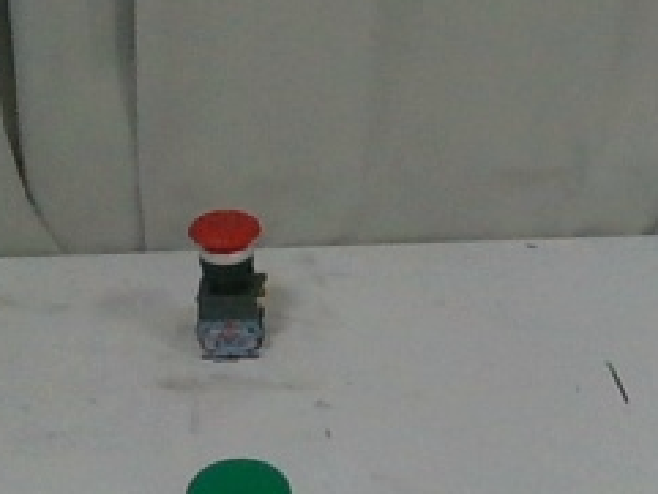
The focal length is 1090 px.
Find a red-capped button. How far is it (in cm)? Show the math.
Location: (219, 230)
Edge pixels: (189, 231), (260, 231)
Span in pixels = 260 − 189 = 71 px
Real span ≈ 3.7 cm
Distance from the camera = focal length × real span / span in pixels = 1090 × 3.7 / 71 = 56.8 cm
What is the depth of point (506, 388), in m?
0.573
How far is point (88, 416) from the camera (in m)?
0.562
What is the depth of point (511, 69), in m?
0.634
